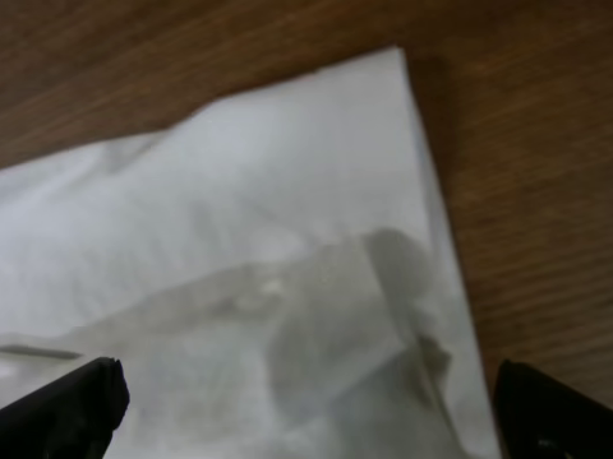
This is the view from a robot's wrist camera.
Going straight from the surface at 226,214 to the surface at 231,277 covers 23 millimeters.
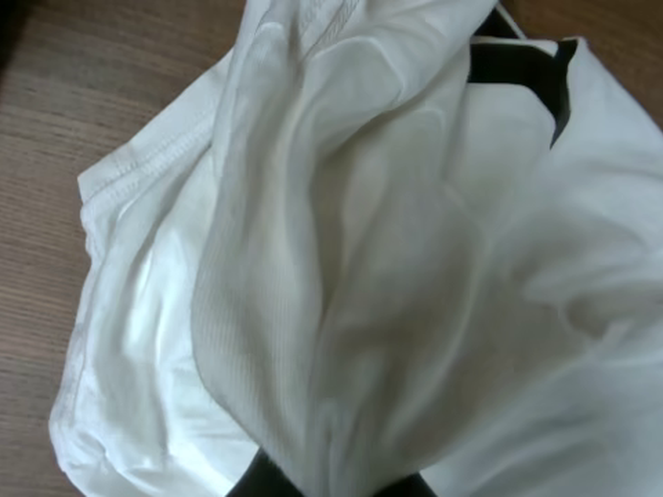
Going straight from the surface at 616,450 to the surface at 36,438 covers 335 millimeters.
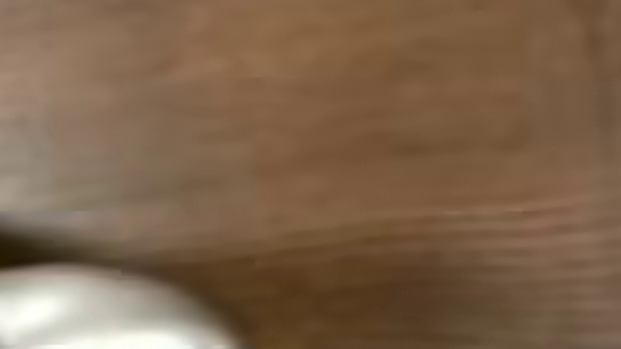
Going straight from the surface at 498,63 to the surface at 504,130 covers 16 millimeters.
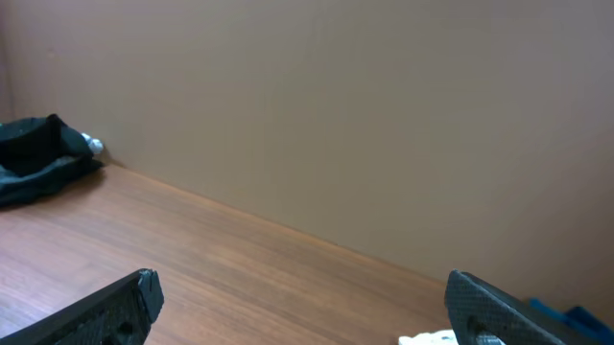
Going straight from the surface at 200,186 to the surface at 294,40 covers 388 millimeters.
